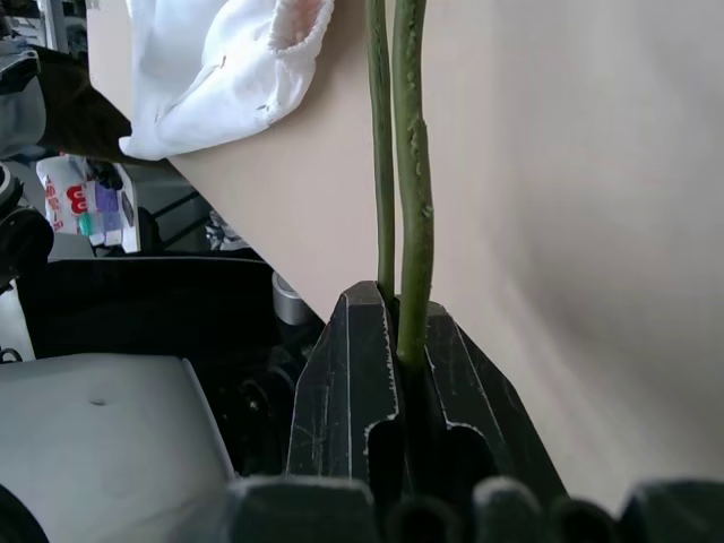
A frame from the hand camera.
From the camera's point of view, is the spot at (x=244, y=158) or the spot at (x=575, y=312) farther away? Return JSON. Answer: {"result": "spot at (x=244, y=158)"}
Tell me the depth offset from the spot at (x=709, y=111) to the spot at (x=171, y=114). Answer in metres. Return JSON. Answer: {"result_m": 0.158}
does the camera sit more than 0.2 m from the spot at (x=622, y=49)
Return JSON. Answer: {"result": false}
Quick one: depth of the spot at (x=678, y=251)? Answer in metres. Return JSON. Answer: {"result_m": 0.097}
At what distance from the camera does the spot at (x=603, y=410) appear? Answer in metres. Return JSON. Answer: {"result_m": 0.115}
